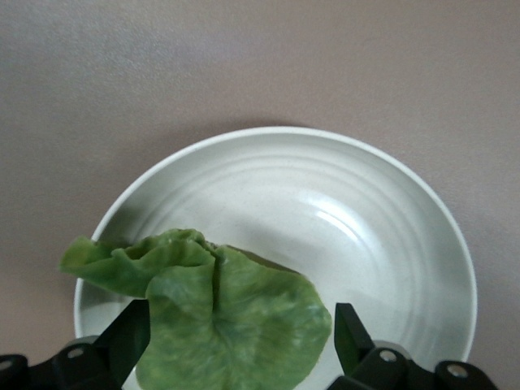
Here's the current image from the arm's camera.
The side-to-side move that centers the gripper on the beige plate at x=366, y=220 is 6.4 centimeters to the right.
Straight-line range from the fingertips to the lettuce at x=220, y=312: 1.6 centimeters.
